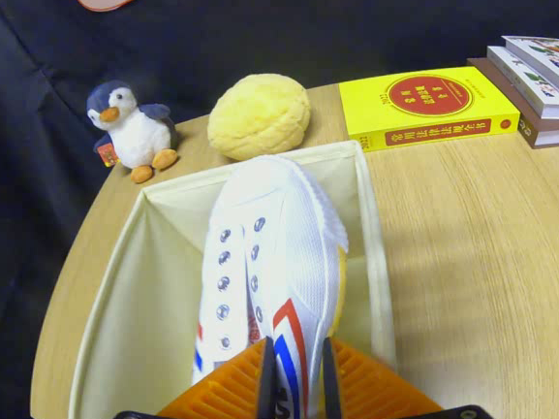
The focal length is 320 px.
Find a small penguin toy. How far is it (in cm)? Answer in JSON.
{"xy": [133, 128], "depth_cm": 51.1}
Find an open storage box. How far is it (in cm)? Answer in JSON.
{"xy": [131, 307], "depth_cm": 22.7}
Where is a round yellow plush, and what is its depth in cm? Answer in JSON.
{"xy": [259, 115], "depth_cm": 42.7}
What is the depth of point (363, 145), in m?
0.434
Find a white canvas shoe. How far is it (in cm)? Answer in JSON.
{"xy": [271, 259], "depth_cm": 16.1}
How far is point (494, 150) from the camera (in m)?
0.374
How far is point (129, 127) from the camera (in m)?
0.508
